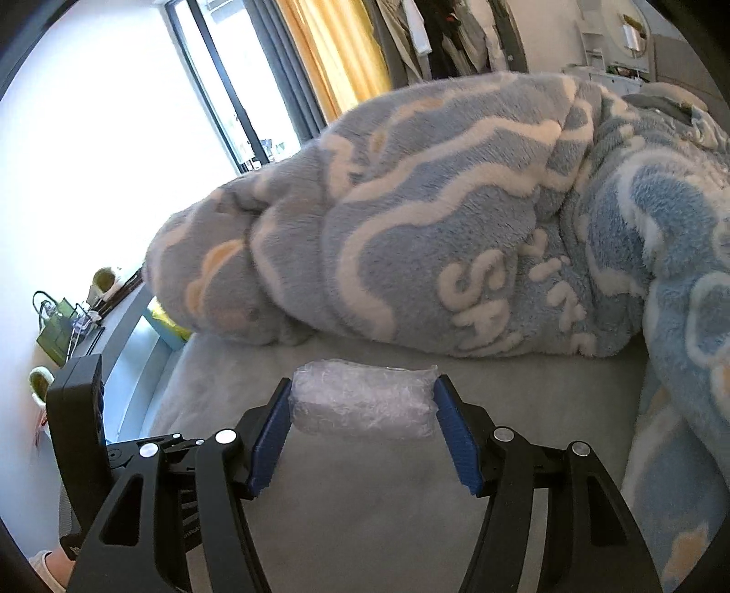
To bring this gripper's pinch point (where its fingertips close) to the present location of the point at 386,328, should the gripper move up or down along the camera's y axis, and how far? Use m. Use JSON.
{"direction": "up", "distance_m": 0.023}

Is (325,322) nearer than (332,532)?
No

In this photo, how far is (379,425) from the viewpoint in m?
0.102

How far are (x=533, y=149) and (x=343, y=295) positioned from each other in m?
0.182

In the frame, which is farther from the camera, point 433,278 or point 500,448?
point 433,278

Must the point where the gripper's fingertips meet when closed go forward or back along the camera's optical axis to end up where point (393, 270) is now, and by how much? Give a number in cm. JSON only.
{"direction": "forward", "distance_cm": 4.9}

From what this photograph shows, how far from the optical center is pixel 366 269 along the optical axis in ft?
0.604

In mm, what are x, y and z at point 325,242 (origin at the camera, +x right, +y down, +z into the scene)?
(-29, -48, 203)

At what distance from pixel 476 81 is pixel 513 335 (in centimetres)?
23.5

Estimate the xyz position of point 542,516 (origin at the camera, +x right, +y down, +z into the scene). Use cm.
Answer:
(10.8, 12.6, 10.8)

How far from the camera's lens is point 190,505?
0.338ft

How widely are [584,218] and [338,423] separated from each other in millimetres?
215

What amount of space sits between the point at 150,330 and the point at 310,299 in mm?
1291

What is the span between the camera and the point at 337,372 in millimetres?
119

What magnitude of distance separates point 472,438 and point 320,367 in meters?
0.073

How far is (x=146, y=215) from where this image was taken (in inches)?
42.18

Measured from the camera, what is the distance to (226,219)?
0.749ft

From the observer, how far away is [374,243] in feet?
0.601

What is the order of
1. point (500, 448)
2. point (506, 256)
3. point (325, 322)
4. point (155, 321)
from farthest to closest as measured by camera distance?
1. point (155, 321)
2. point (325, 322)
3. point (506, 256)
4. point (500, 448)

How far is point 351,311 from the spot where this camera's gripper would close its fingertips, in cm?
7.4

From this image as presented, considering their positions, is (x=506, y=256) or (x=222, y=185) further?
(x=222, y=185)

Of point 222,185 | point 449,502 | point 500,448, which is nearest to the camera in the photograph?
point 500,448

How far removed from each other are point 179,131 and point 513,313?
2.100 metres

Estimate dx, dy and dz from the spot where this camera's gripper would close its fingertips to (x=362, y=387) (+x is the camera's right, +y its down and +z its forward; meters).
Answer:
(-0.002, -0.004, -0.019)

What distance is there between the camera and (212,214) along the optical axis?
0.216 metres

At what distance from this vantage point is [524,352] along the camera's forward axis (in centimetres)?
18.7

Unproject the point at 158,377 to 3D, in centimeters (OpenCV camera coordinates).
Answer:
(-95.5, 31.9, 101.9)
